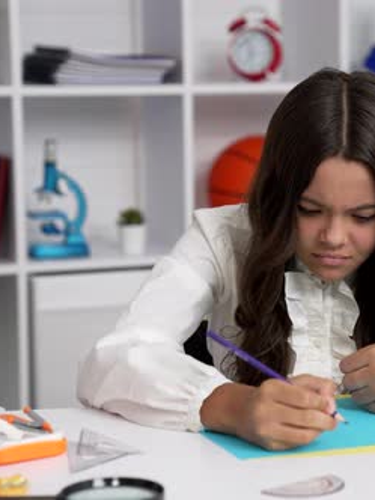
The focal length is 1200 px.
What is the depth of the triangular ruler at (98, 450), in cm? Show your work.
Opposite edges: (69, 470), (137, 449)
Actual span ~ 8.4 cm
Span in pixels = sqrt((137 - 69)**2 + (470 - 449)**2) = 71 px
Depth = focal length * actual span / span in pixels = 1200 * 8.4 / 71 = 142.0 cm
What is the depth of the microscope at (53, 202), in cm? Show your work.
Opposite edges: (52, 138), (59, 258)
Actual span ~ 31.6 cm
Span in pixels = sqrt((59 - 52)**2 + (258 - 138)**2) = 120 px
Depth = focal length * actual span / span in pixels = 1200 * 31.6 / 120 = 316.0 cm
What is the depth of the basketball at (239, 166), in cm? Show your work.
Opposite edges: (244, 136), (220, 206)
Actual span ~ 20.2 cm
Span in pixels = sqrt((244 - 220)**2 + (206 - 136)**2) = 74 px
Depth = focal length * actual span / span in pixels = 1200 * 20.2 / 74 = 327.6 cm
